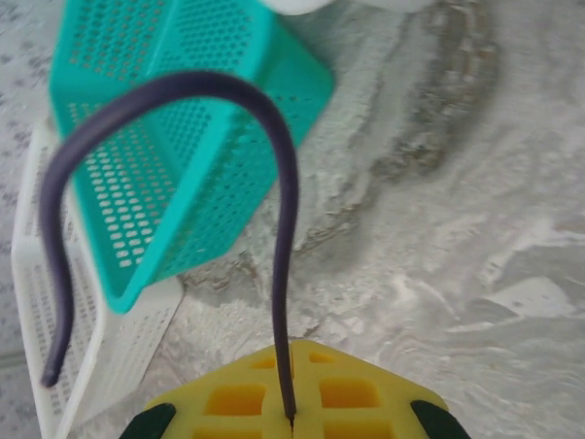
Operator: The teal basket at x=170, y=157 and pixel x=461, y=115: which one is nearer to the camera?
Robot: pixel x=461, y=115
Operator: What's the camera depth reading for the white basket at x=33, y=304? I need it in cm.
Robot: 54.0
Operator: Tell me how much more distant pixel x=334, y=263 is than pixel x=449, y=219. I need it in cm.
Robot: 5.7
Operator: i need the depth for pixel x=445, y=329
I need it in cm.
Robot: 21.9
